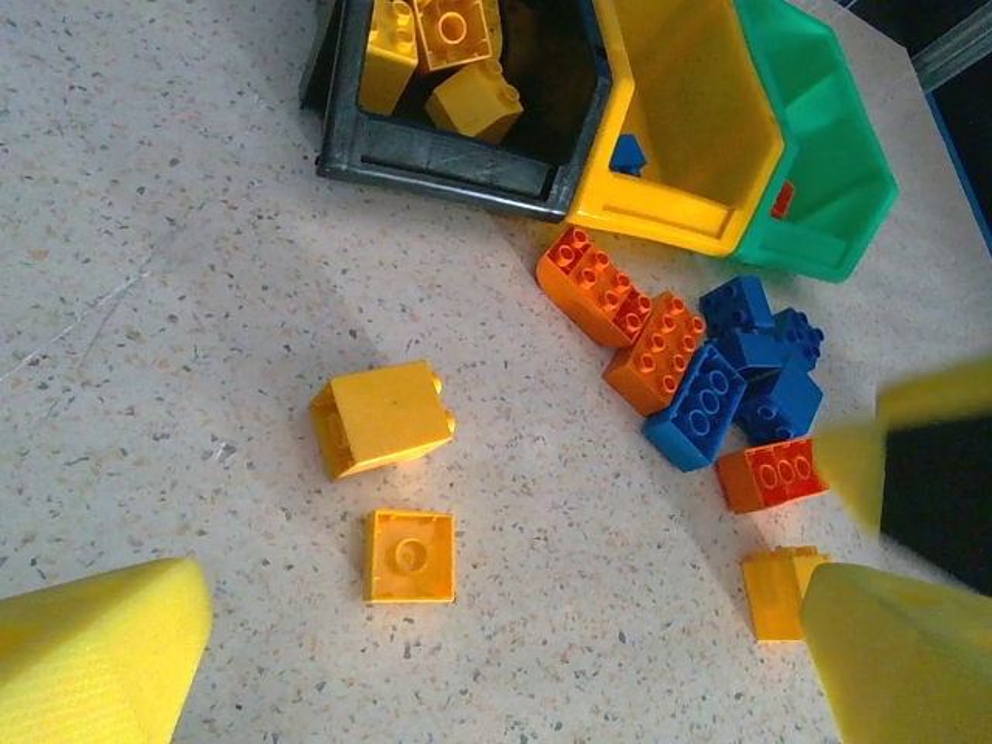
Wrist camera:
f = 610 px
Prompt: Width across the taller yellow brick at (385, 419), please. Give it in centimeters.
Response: 3.3 centimetres.

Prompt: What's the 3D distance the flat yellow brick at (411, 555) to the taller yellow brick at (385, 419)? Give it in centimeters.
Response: 5.2 centimetres.

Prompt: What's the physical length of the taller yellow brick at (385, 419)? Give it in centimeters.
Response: 4.9 centimetres.

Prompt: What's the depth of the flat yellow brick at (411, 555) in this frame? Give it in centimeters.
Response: 21.9 centimetres.

